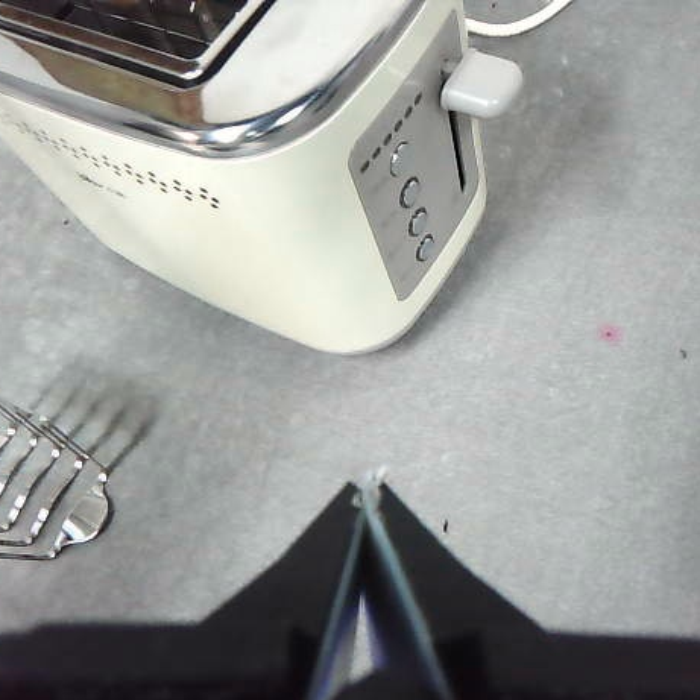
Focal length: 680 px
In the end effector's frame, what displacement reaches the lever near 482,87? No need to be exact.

Right by 4 centimetres, then up by 8 centimetres, then forward by 19 centimetres.

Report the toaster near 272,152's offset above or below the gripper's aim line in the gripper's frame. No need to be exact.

Up by 5 centimetres.

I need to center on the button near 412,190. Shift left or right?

Right.

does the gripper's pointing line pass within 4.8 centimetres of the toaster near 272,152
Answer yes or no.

No.

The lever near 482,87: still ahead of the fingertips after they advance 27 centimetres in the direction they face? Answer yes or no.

No.

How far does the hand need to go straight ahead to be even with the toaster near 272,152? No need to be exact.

13 centimetres.

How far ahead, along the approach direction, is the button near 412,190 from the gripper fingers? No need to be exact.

19 centimetres.

